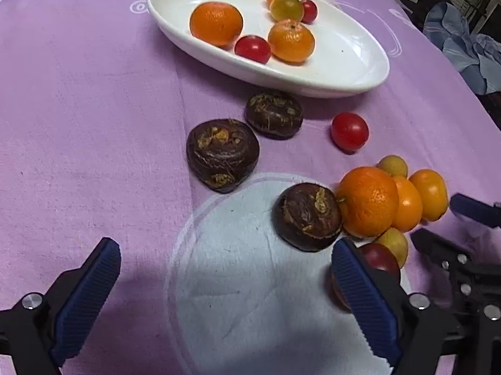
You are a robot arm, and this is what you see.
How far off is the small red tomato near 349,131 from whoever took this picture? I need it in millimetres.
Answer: About 205 mm
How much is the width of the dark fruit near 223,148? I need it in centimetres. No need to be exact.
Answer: About 4 cm
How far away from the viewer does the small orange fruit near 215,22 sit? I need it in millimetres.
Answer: About 215 mm
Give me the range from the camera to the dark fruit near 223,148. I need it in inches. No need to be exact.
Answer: About 7 in
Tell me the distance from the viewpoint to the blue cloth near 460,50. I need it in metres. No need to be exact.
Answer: About 0.76 m
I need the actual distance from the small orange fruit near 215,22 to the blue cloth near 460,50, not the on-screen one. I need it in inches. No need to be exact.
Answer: About 43 in
